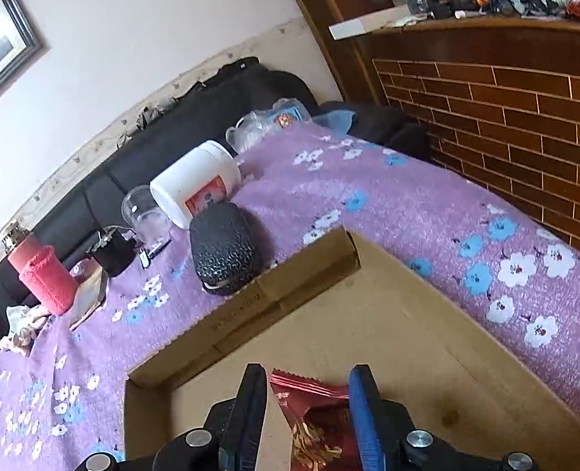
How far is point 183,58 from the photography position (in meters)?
1.441

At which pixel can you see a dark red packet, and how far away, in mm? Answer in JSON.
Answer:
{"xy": [318, 443], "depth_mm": 137}

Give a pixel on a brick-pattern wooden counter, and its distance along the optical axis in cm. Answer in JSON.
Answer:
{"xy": [558, 126], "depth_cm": 54.5}

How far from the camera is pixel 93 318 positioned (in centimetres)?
42.2

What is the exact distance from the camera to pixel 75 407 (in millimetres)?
275

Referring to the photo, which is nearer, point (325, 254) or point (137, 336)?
point (325, 254)

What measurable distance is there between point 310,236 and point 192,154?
24.1 cm

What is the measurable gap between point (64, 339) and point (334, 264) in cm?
42.5

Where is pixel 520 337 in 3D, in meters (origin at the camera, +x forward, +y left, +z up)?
(0.155, -0.132, -0.054)

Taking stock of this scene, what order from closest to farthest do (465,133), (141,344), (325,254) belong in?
(325,254) < (141,344) < (465,133)

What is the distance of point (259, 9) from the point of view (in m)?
1.456

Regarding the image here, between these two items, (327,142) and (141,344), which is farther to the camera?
(327,142)

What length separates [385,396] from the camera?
0.167 metres

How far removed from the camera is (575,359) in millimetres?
123

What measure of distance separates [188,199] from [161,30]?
4.665ft

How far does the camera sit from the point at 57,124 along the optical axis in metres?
1.320

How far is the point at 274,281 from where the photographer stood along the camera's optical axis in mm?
241

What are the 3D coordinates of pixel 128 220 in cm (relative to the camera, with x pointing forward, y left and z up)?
(50.2, 25.8, 3.1)

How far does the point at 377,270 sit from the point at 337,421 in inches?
4.49
